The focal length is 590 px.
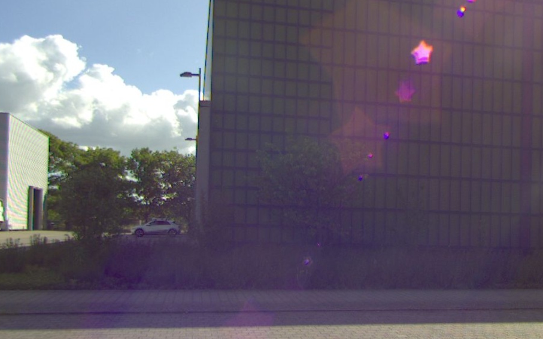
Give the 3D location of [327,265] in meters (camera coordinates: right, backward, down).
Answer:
(1.23, -12.68, 2.01)

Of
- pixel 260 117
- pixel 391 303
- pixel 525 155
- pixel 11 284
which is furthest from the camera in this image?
pixel 525 155

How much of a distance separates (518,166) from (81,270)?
15.7 m

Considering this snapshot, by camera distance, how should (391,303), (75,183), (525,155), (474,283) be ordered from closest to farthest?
(391,303) → (474,283) → (75,183) → (525,155)

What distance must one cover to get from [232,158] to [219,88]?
2209 millimetres

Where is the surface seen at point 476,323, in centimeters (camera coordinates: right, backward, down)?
(282, -774, 203)

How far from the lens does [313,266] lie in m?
12.5

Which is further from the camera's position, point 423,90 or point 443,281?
point 423,90

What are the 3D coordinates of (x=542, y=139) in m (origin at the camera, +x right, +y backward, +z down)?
(10.07, -21.15, -1.12)

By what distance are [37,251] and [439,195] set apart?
1291 centimetres

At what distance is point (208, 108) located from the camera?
64.1 feet

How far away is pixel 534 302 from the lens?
954cm

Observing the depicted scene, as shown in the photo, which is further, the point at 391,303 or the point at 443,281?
the point at 443,281

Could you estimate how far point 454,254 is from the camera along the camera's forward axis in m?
13.1

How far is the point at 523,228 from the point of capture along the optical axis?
20799mm

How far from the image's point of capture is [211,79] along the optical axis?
1976 cm

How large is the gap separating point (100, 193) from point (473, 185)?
42.6 ft

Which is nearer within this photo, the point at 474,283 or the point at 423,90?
the point at 474,283

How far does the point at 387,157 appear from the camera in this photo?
20.3 meters

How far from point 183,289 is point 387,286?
12.5ft

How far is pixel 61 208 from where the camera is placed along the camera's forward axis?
13738 mm

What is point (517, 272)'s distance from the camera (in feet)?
43.3

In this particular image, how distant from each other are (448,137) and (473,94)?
1.81 meters
